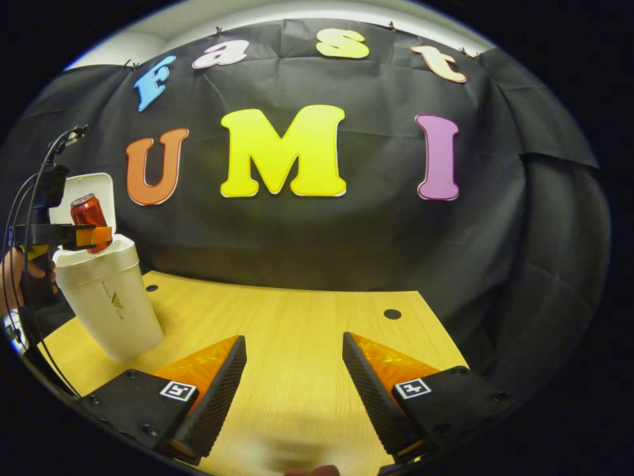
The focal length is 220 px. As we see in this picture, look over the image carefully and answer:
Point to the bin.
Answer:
(107, 300)

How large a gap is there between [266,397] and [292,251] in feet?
1.485

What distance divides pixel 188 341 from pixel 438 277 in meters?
0.797

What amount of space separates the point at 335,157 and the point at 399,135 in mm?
202

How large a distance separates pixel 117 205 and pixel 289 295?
0.820 m

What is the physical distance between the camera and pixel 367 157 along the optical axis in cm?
50.9

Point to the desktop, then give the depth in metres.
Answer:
(294, 331), 0.494 metres

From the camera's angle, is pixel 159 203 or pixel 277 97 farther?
pixel 159 203

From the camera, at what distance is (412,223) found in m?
0.568

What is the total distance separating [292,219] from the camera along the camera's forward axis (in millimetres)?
574

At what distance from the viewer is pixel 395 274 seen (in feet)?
2.154

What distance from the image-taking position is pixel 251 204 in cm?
56.3

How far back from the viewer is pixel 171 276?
690 millimetres

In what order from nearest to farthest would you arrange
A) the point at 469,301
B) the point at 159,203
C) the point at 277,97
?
the point at 277,97
the point at 159,203
the point at 469,301

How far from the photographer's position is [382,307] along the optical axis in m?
0.614

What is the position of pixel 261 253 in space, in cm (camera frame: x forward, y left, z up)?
(62.7, 16.8, -5.4)

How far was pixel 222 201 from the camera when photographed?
22.19 inches

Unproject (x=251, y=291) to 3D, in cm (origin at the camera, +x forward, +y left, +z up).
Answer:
(66.6, 22.0, -20.4)

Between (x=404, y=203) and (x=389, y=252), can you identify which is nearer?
(x=404, y=203)
